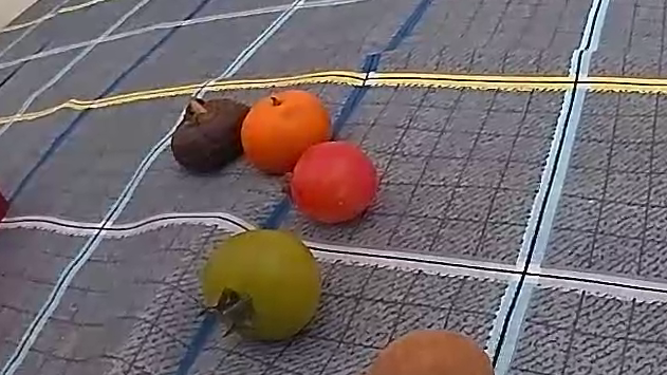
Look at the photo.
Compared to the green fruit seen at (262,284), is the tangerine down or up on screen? Up
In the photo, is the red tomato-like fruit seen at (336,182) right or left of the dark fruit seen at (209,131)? Right
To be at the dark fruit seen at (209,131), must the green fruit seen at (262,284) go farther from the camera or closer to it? Farther
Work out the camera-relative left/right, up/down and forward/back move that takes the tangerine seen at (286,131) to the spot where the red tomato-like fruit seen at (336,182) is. Right 0.024 m, then down 0.026 m, then back 0.030 m
